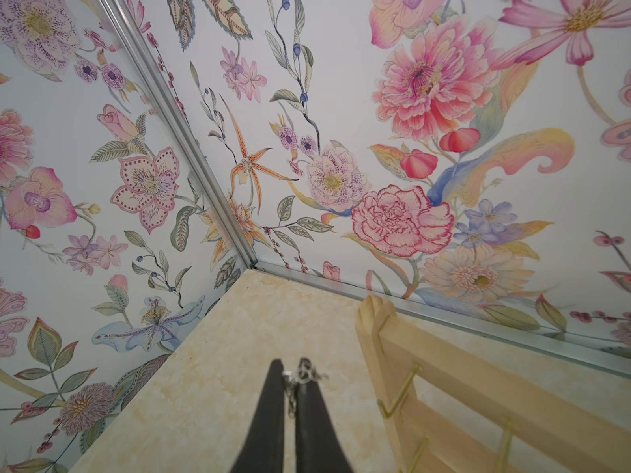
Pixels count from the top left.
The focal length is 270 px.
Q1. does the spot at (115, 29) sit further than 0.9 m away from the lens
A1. no

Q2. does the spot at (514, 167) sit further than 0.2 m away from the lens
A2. yes

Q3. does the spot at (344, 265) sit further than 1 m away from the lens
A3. no

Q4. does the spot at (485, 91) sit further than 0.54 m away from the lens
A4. no

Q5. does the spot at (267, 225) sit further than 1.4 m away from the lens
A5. no

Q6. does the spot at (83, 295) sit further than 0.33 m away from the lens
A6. yes

